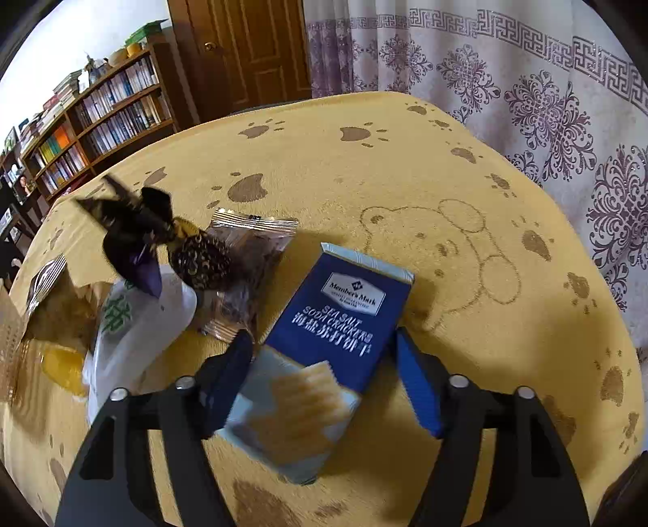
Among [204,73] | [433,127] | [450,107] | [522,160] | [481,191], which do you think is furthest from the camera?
[204,73]

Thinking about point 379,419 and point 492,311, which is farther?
point 492,311

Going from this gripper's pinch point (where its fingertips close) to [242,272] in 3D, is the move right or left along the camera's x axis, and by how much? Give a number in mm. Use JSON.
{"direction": "left", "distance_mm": 45}

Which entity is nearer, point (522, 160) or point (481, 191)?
point (481, 191)

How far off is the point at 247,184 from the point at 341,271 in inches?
5.54

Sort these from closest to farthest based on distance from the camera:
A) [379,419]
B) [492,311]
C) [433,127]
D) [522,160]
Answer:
1. [379,419]
2. [492,311]
3. [433,127]
4. [522,160]

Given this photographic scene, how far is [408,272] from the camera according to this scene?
0.125 meters

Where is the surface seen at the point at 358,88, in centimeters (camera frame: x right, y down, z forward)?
(14.5, -71.0, 80.3)

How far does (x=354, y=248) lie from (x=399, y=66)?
0.769 metres

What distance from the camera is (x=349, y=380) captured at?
0.310ft

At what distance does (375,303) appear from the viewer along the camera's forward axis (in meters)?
0.114

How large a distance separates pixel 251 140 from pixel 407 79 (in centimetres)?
65.4

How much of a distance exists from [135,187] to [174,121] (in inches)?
51.58

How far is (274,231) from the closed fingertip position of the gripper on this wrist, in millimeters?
68

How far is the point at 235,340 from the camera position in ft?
0.323

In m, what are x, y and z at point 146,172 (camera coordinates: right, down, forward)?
(-0.251, -0.134, 0.272)

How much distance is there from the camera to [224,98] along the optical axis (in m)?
1.243

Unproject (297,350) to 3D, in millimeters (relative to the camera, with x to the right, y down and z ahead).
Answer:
(-10, 36, 102)

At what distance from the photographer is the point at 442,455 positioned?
0.141ft

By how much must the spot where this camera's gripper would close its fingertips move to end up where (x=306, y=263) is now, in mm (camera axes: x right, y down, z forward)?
(-11, -39, 25)

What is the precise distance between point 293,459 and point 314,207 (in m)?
0.162

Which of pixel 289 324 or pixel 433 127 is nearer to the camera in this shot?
pixel 289 324

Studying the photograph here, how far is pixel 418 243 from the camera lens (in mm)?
156

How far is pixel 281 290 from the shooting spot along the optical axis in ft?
0.474

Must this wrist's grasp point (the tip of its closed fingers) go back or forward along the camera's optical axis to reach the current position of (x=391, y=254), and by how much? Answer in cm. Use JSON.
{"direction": "forward", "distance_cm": 2.4}

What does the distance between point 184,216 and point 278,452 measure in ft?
0.656

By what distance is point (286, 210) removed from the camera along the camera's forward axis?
0.608 ft
